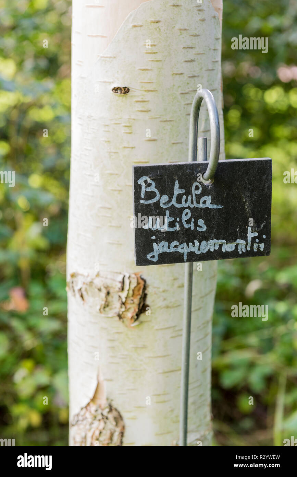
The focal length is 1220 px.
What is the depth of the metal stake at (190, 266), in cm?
87.4
